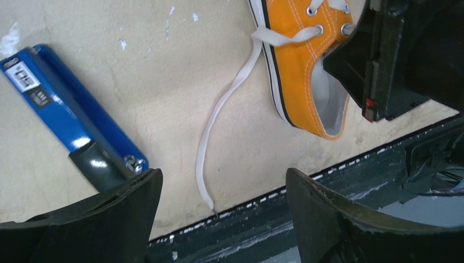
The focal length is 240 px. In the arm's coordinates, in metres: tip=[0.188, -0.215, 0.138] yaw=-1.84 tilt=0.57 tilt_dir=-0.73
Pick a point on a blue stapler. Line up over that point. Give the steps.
Blue stapler: at (108, 159)
Spot straight below the gripper: (197, 121)
Gap right in the image: about -0.081 m
Gap up in the image: about -0.013 m
Image right, in the arm's axes = (cos(yaw), sin(yaw)) = (cos(-1.84), sin(-1.84)) = (-0.266, -0.964)
Image up, in the arm's axes = (-sin(yaw), cos(yaw)) = (0.964, -0.266)
Move = gap right * image right + gap up * image up = -0.081 * (-0.266, -0.964) + (-0.013) * (0.964, -0.266) = (0.009, 0.082) m
Goal = tip + move = (0.188, -0.215) + (0.009, 0.082) = (0.197, -0.133) m
Distance to move = sqrt(0.009^2 + 0.082^2) = 0.082 m
Lined up already (within 0.02 m)? 0.082 >= 0.02, so no
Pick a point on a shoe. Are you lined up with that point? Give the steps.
Shoe: at (303, 27)
Spot straight below the gripper: (197, 121)
Gap right in the image: about 0.083 m
Gap up in the image: about 0.093 m
Image right, in the arm's axes = (cos(yaw), sin(yaw)) = (cos(-1.84), sin(-1.84)) = (-0.266, -0.964)
Image up, in the arm's axes = (-sin(yaw), cos(yaw)) = (0.964, -0.266)
Move = gap right * image right + gap up * image up = 0.083 * (-0.266, -0.964) + 0.093 * (0.964, -0.266) = (0.068, -0.105) m
Goal = tip + move = (0.188, -0.215) + (0.068, -0.105) = (0.256, -0.320) m
Distance to move = sqrt(0.068^2 + (-0.105)^2) = 0.125 m
Lined up (within 0.02 m)? 0.125 >= 0.02, so no
